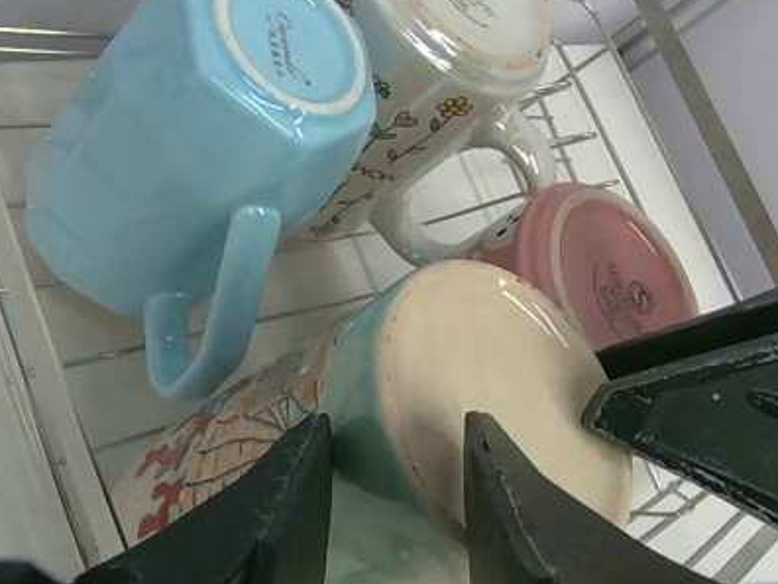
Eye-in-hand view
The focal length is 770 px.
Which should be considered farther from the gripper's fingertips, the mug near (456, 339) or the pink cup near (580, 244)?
the pink cup

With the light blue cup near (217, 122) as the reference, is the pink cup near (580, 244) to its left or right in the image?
right

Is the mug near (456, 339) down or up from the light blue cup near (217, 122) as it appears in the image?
down

